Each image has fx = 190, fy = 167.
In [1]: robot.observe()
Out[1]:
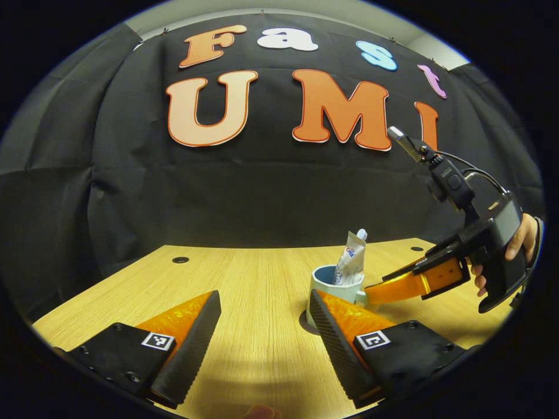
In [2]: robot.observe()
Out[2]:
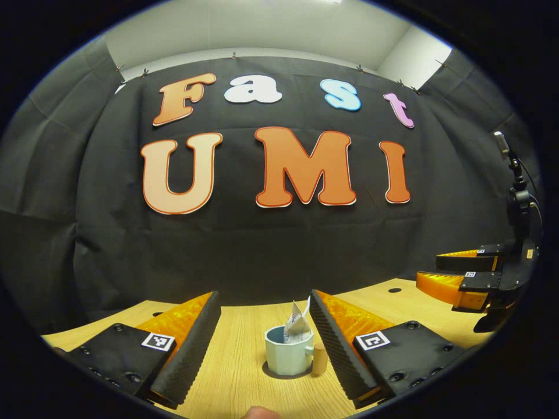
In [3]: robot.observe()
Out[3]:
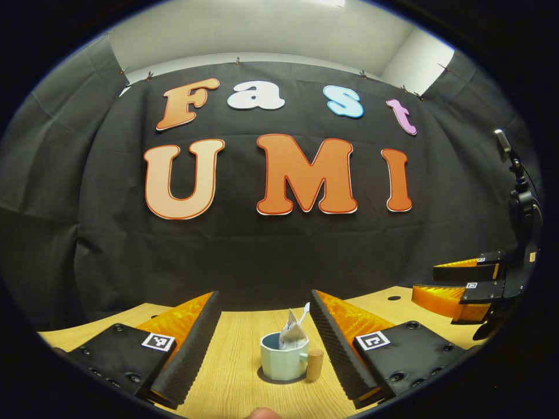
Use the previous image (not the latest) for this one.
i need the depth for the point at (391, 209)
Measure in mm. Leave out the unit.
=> 724
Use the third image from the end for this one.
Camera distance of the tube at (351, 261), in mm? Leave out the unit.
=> 235
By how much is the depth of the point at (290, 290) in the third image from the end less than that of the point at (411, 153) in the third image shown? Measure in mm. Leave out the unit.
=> 365
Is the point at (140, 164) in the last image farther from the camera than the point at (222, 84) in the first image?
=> yes
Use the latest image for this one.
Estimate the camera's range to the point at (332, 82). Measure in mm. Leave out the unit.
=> 762
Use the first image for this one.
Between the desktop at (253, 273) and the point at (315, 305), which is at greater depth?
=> desktop at (253, 273)
